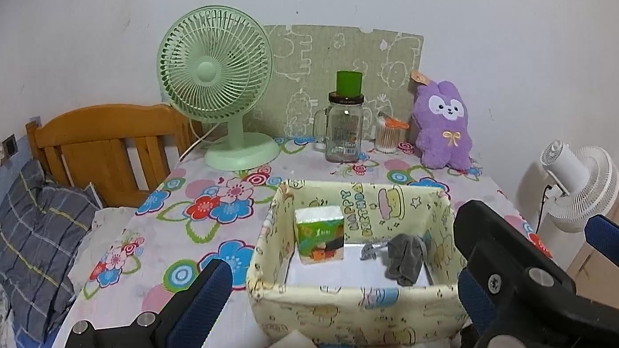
Where in the image do you see a green desk fan, and how far from the camera (in cm)?
column 215, row 82, 39.1 cm
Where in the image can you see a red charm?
This photo doesn't show any red charm.
i wonder if the green tissue pack is wider than 11 cm
No
What's the distance to the purple plush bunny from the camera position?
It's roughly 56.2 cm from the lens.
Point to the pale yellow fabric bin.
column 341, row 306
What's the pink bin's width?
I can't tell, because I don't see any pink bin.
